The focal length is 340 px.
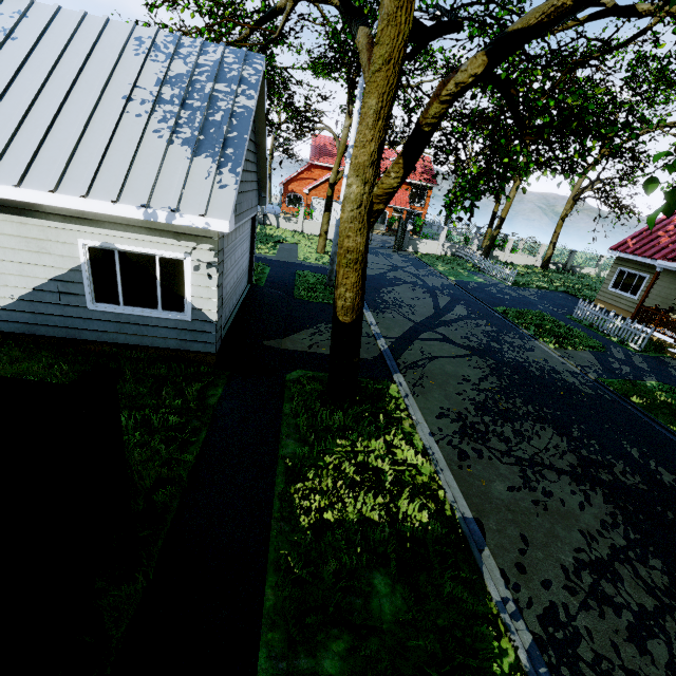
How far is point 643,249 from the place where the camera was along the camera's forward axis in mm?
18562

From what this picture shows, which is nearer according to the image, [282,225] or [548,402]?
[548,402]

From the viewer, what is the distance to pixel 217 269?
22.1 feet

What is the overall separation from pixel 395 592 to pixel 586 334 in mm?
14777

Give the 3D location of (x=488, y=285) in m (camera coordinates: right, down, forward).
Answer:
(9.68, -3.36, 21.73)

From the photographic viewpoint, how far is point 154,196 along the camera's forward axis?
585 cm

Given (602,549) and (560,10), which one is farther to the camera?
(602,549)

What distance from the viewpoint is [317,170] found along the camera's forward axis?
39.6m

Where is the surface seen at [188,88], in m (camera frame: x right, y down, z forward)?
(-3.07, -5.13, 6.95)

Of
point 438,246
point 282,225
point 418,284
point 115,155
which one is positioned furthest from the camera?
point 438,246

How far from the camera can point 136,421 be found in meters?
5.66

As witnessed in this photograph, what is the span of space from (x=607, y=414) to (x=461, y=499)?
6203 millimetres

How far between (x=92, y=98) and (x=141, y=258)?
3.03m

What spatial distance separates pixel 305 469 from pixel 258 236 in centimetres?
2052

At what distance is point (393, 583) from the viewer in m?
4.08

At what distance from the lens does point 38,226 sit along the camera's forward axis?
20.2 ft

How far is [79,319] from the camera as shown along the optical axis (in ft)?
22.7

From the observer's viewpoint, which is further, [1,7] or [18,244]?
[1,7]

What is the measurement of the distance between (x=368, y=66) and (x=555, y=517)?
774 centimetres

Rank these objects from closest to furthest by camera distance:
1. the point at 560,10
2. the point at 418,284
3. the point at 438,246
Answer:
the point at 560,10, the point at 418,284, the point at 438,246

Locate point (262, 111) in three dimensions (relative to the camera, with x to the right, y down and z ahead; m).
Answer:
(-1.99, -5.98, 8.92)

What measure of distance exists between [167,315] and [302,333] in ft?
13.2

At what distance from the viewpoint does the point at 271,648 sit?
10.9ft
